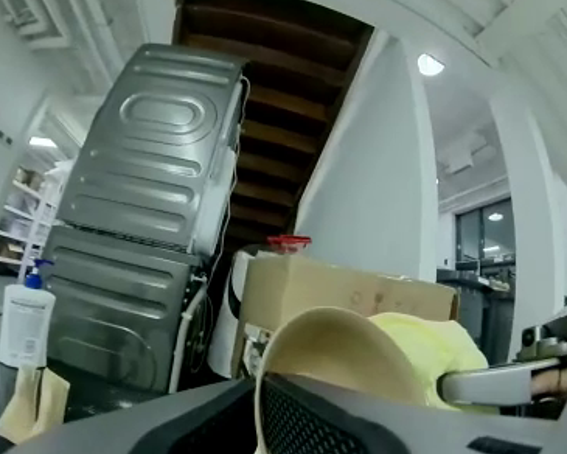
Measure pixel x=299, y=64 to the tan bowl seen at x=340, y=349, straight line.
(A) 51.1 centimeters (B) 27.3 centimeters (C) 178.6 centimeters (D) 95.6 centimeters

(C)

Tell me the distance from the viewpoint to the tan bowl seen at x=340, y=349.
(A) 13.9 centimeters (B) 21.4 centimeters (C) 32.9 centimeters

(A)

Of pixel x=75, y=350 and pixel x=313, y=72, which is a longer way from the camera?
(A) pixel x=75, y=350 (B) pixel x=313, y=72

(B)

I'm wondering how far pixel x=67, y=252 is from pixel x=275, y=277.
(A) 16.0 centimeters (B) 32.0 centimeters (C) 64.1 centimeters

(C)

